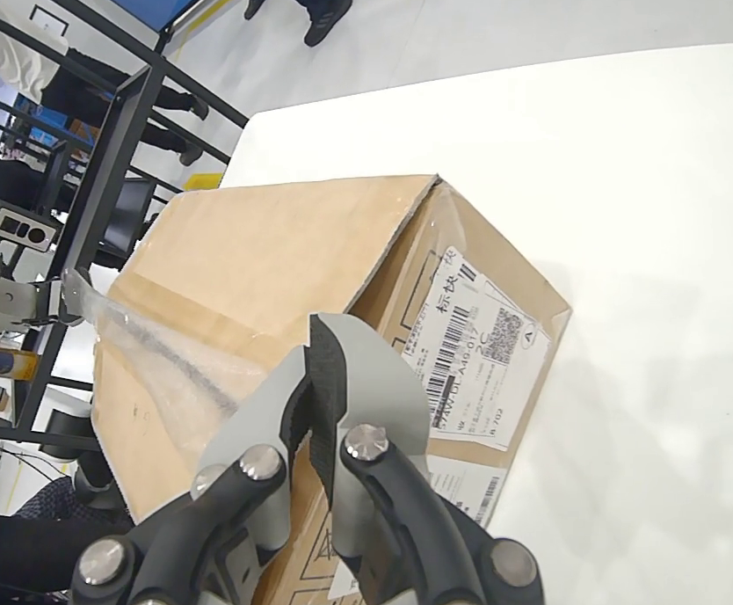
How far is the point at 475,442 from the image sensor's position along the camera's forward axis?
0.231m

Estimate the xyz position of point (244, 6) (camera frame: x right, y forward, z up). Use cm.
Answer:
(-66.6, 229.6, 160.7)

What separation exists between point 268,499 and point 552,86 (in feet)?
1.252

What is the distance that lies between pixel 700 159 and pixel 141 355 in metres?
0.367

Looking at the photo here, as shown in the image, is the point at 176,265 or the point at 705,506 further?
the point at 176,265

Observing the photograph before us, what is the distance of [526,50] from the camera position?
102.6cm

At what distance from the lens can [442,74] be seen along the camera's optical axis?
1167mm

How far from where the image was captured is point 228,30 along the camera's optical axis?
2354 mm

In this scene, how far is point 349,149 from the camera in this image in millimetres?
507

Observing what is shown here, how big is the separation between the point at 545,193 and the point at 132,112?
75.0 cm

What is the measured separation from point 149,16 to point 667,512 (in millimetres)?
3926

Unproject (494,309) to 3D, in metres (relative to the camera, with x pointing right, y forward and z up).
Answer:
(0.062, 0.215, -0.006)

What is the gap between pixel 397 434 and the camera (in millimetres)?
89

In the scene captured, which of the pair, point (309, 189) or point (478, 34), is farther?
point (478, 34)

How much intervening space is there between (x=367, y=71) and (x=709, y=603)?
1477 mm

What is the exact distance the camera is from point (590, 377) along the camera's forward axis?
261mm

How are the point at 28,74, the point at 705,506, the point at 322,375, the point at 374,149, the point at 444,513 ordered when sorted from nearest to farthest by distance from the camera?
the point at 444,513
the point at 322,375
the point at 705,506
the point at 374,149
the point at 28,74

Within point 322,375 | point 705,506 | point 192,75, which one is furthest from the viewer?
point 192,75

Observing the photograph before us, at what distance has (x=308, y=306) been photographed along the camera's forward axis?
176mm

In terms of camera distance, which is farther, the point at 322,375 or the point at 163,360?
the point at 163,360

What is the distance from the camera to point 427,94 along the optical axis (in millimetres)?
448

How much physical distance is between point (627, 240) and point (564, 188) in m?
0.060

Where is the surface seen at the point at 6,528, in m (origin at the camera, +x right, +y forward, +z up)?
(-0.659, 0.684, -0.416)
